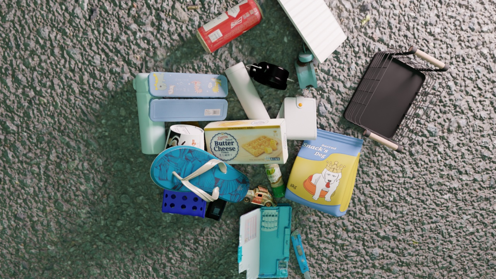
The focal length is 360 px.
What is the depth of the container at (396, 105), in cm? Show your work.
Opposite edges: (420, 49), (371, 139)
Real size parallel to the image plane ≈ 26.6 cm
Size in pixels = sqrt((420 - 371)^2 + (139 - 49)^2) = 102 px
Depth = focal length * real size / size in pixels = 360 * 26.6 / 102 = 93.9 cm
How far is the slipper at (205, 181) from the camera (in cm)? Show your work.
Opposite edges: (153, 161), (249, 186)
Real size parallel to the image plane ≈ 24.5 cm
Size in pixels = sqrt((249 - 153)^2 + (186 - 161)^2) = 99 px
Depth = focal length * real size / size in pixels = 360 * 24.5 / 99 = 89.1 cm
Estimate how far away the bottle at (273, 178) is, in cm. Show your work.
Opposite edges: (270, 164), (281, 197)
Real size parallel to the image plane ≈ 9.9 cm
Size in pixels = sqrt((281 - 270)^2 + (197 - 164)^2) = 35 px
Depth = focal length * real size / size in pixels = 360 * 9.9 / 35 = 101.8 cm
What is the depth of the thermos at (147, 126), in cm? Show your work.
Opposite edges: (144, 72), (155, 154)
Real size parallel to the image plane ≈ 21.4 cm
Size in pixels = sqrt((155 - 144)^2 + (154 - 72)^2) = 83 px
Depth = focal length * real size / size in pixels = 360 * 21.4 / 83 = 92.8 cm
